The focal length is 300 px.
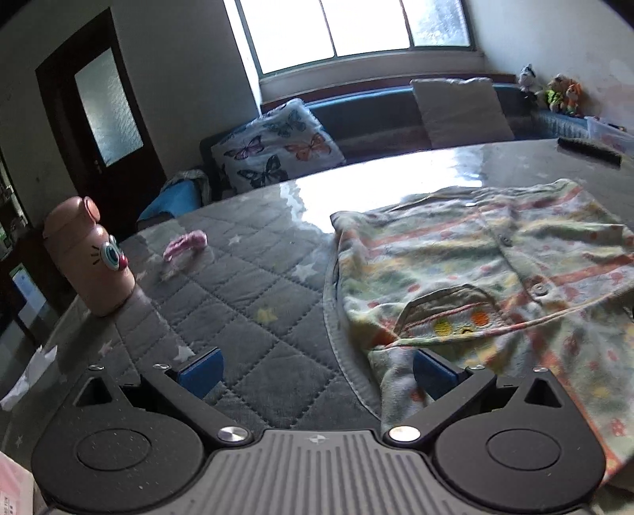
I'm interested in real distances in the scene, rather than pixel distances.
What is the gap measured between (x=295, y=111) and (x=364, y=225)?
1432mm

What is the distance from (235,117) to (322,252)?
1.755m

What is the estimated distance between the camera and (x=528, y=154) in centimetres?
40.2

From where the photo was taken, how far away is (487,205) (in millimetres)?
290

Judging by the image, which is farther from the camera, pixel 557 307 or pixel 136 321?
pixel 136 321

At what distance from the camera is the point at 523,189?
30.1cm

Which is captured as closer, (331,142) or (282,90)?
(331,142)

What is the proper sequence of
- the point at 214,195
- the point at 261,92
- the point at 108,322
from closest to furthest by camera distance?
the point at 108,322 < the point at 214,195 < the point at 261,92

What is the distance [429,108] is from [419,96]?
9.5cm

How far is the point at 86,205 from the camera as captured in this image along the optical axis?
0.262m

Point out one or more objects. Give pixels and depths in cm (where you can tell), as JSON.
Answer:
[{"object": "butterfly pillow", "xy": [277, 149], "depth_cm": 141.1}, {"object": "dark remote", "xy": [590, 153]}, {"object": "pink cartoon bottle", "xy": [89, 258], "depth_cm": 27.3}, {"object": "quilted grey table cover", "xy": [246, 301], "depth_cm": 26.1}, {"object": "small pastel patterned cardigan", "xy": [495, 269], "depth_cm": 21.3}]

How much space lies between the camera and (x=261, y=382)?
18.7cm

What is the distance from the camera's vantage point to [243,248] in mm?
346

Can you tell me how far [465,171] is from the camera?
1.252ft

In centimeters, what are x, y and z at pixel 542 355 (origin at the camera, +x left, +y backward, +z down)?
(-12.5, -12.6, 4.3)

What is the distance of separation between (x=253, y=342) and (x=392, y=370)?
0.111m

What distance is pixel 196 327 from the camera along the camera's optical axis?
9.75 inches

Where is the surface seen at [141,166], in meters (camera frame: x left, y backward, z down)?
(1.379, -1.856, -0.865)
